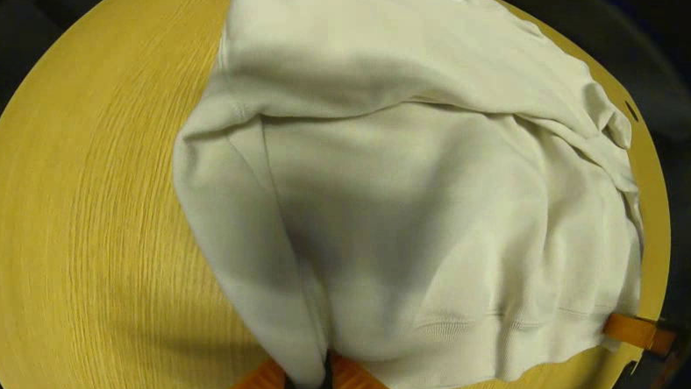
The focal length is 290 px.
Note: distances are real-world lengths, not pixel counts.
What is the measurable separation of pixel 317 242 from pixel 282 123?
0.257ft

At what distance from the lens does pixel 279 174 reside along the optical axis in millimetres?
148

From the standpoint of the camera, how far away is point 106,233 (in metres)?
0.128

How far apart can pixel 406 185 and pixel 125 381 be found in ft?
0.837

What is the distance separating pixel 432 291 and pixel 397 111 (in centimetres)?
12.4

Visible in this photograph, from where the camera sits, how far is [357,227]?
0.506 feet

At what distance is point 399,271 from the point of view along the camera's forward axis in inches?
5.93

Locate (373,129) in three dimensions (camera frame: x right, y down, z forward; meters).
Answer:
(0.017, -0.044, 0.161)

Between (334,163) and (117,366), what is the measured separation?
0.222 metres

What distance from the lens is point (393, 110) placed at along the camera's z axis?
0.166m

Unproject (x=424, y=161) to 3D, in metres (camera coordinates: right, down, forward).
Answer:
(0.049, -0.024, 0.168)

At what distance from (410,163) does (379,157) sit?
21 mm

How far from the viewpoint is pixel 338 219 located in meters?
0.153

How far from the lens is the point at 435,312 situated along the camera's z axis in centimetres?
14.8

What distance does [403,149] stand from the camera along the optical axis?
0.541ft

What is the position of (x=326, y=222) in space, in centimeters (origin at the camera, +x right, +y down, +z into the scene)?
(-1.0, 1.8, 15.2)

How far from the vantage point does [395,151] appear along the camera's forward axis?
0.535 feet

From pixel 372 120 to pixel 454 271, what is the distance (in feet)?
0.369
